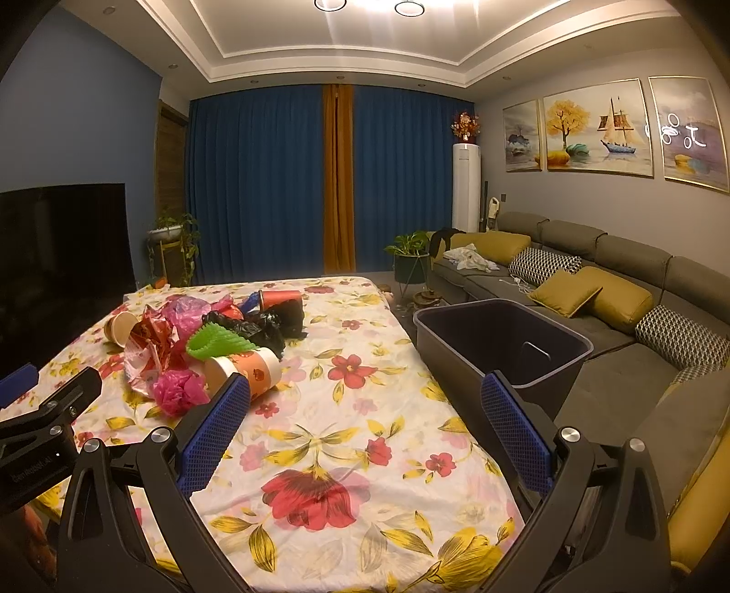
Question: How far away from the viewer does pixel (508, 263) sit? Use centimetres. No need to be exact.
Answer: approximately 236 centimetres

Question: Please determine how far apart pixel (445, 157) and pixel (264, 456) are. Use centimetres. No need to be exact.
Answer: approximately 373 centimetres

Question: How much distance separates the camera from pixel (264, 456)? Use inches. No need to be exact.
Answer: approximately 10 inches

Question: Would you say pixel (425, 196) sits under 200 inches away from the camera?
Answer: yep

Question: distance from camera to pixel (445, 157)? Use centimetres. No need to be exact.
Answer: approximately 319 centimetres

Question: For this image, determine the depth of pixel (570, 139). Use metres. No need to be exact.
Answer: approximately 1.72 metres

